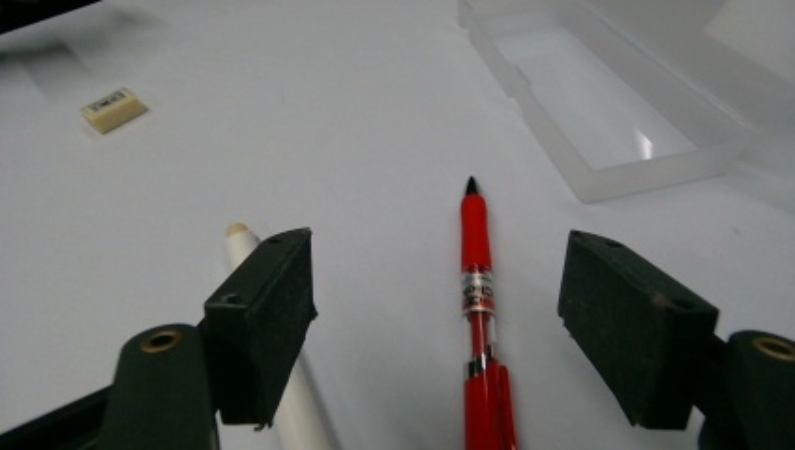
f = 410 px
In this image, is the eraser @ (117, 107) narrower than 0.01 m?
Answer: no
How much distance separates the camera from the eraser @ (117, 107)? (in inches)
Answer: ~10.8 in
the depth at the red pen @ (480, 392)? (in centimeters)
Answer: ~12.5 cm
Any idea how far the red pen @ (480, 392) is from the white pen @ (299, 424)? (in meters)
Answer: ~0.059 m
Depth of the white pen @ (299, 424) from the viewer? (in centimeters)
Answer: ~13.2 cm
